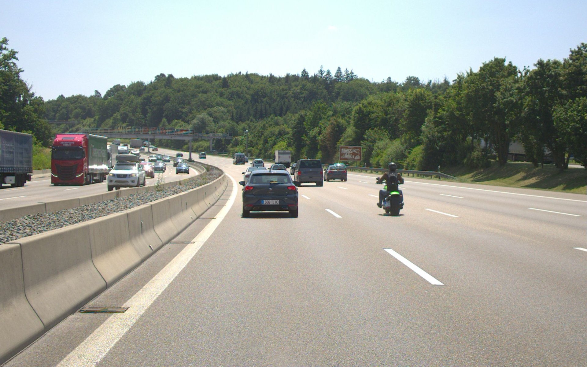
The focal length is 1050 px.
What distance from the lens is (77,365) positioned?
8160 millimetres

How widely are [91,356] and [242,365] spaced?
4.17 feet

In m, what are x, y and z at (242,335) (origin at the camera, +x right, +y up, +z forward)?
(-0.45, -1.42, 9.62)

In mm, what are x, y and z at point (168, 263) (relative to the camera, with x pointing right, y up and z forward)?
(-1966, -1331, 16712)

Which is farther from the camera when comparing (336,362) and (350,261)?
(350,261)

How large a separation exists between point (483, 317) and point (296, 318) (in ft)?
6.31

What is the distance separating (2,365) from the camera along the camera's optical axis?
780cm

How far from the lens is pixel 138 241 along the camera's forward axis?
53.7ft

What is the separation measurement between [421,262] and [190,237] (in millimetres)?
7097

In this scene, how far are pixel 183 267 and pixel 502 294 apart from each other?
5.41 metres

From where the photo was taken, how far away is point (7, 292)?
864cm

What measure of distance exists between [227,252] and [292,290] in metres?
5.83

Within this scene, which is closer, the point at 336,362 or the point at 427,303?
the point at 336,362

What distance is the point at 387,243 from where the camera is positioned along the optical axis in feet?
68.9

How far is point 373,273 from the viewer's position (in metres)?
15.1

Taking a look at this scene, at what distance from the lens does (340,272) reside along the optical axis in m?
15.4

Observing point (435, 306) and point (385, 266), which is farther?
point (385, 266)

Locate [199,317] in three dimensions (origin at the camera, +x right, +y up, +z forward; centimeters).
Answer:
(-95, -140, 1076)

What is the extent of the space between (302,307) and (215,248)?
27.5 ft

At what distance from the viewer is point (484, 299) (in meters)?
12.3

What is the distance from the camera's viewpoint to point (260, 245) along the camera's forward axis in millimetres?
20427

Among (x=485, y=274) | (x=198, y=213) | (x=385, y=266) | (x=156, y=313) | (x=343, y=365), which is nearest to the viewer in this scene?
(x=343, y=365)

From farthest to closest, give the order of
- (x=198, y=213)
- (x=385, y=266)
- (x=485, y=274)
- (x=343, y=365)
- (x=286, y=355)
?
(x=198, y=213) → (x=385, y=266) → (x=485, y=274) → (x=286, y=355) → (x=343, y=365)
